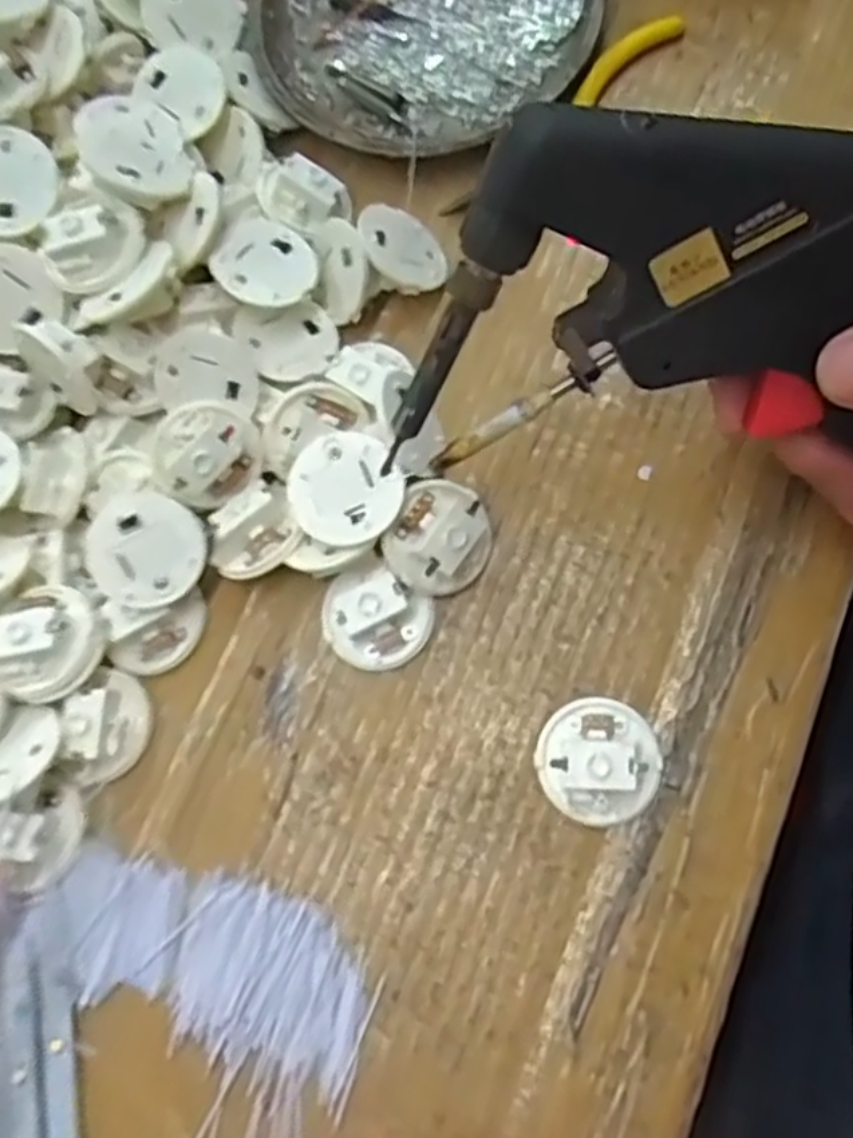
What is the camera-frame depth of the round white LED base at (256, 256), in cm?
33.6
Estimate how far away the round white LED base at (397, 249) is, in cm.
34.5
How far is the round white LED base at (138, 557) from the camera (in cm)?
31.8
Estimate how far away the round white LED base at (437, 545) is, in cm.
31.4
